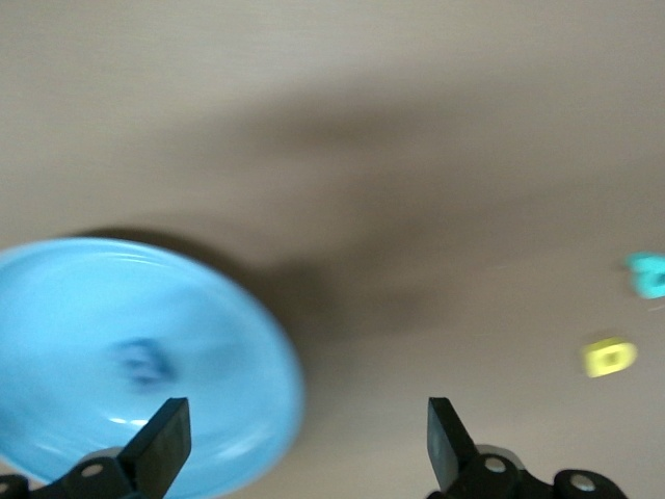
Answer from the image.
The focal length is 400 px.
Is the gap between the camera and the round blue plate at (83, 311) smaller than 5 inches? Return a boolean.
False
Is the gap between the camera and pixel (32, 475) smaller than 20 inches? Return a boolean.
True
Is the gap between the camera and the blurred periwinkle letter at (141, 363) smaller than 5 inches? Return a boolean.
False
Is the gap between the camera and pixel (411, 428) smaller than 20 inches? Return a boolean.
True
